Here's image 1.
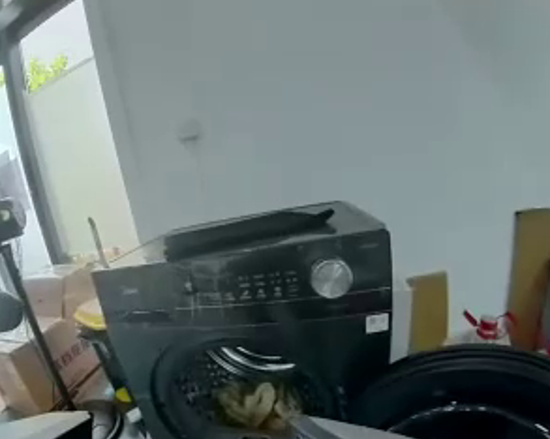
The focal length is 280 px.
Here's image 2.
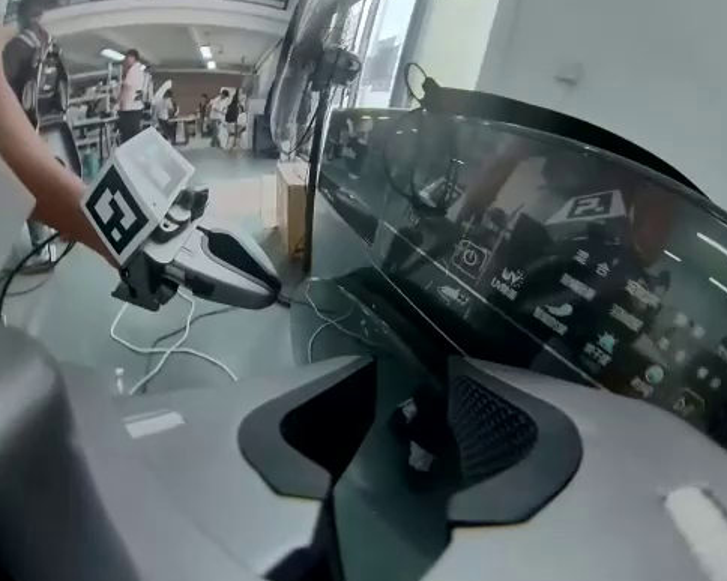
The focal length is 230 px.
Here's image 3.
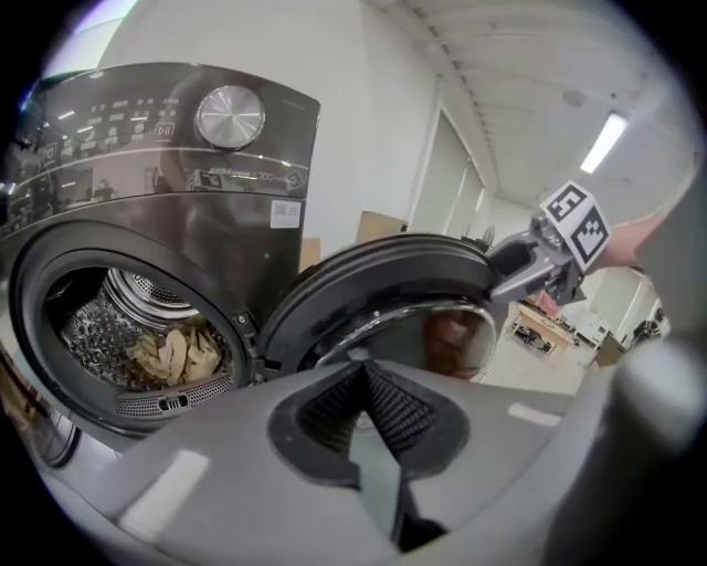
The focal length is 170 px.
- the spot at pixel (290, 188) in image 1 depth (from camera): 46.2 in
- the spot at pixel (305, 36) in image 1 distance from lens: 42.6 in
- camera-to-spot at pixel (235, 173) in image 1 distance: 46.5 in
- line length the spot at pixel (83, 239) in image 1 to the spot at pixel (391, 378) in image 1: 74.2 in
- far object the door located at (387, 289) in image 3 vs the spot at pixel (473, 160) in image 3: The spot at pixel (473, 160) in image 3
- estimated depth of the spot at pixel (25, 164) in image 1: 59.8 in
